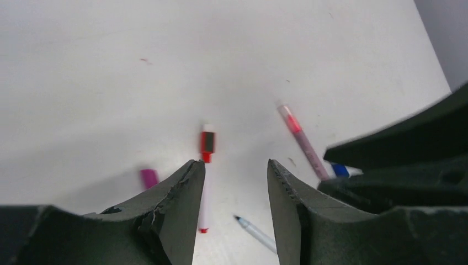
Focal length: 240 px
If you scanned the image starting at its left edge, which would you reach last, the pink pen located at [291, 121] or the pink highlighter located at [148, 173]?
the pink pen
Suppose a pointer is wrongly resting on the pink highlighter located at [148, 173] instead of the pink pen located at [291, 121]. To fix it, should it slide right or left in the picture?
right
